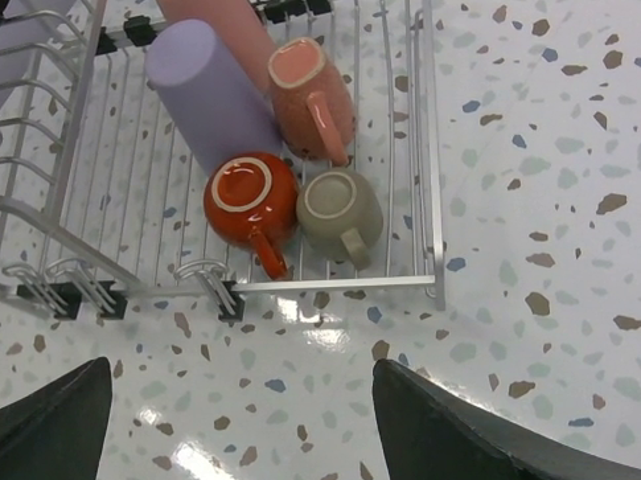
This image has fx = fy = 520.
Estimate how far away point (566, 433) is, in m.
0.385
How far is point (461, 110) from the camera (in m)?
0.485
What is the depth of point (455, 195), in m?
0.464
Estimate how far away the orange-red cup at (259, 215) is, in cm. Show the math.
Physical size ≈ 7.4 cm
Endpoints: (205, 215), (295, 215)
Size in the image = 295 - 205 = 90 px
Depth = focal length * physical size / size in the image = 520 * 7.4 / 90 = 42.8 cm
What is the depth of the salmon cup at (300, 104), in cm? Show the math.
Physical size ≈ 6.2 cm
Endpoints: (275, 111), (348, 93)
Size in the image = sqrt((348 - 275)^2 + (111 - 93)^2) = 75 px
Depth = focal length * physical size / size in the image = 520 * 6.2 / 75 = 43.0 cm
